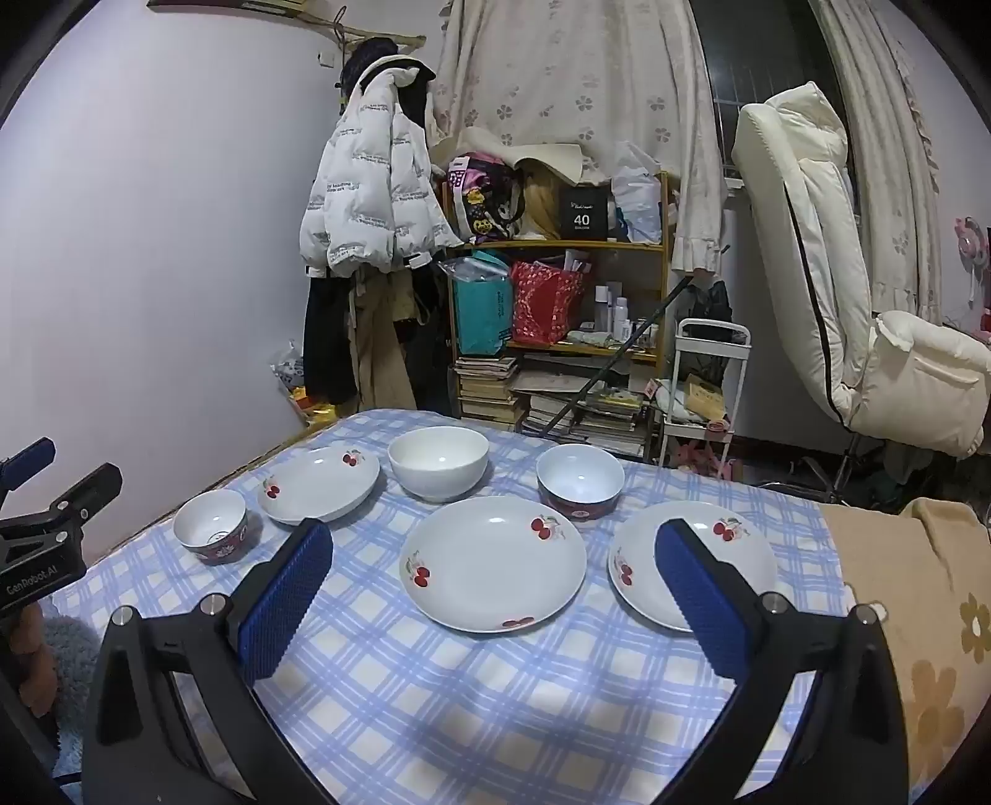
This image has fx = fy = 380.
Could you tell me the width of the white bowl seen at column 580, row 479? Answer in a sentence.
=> The true width of the white bowl seen at column 580, row 479 is 4.3 inches.
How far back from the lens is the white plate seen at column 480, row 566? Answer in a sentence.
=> Along the camera's viewing axis, the white plate seen at column 480, row 566 is 15.0 inches out.
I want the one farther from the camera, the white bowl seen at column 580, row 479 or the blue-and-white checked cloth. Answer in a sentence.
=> Between the blue-and-white checked cloth and the white bowl seen at column 580, row 479, the one that lies farther from the camera is the white bowl.
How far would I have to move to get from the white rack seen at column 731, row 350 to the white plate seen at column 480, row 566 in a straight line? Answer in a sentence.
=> A string stretched from the white rack seen at column 731, row 350 to the white plate seen at column 480, row 566 would measure 30.1 inches.
